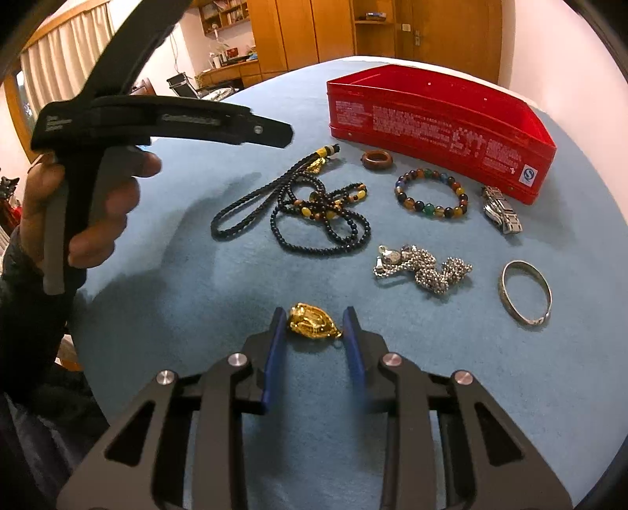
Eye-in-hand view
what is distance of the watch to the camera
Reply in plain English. Roughly 14.5 cm from the viewpoint.
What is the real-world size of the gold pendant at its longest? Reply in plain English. I'd put the gold pendant at 2.7 cm.
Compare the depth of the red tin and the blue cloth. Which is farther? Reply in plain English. My answer is the red tin.
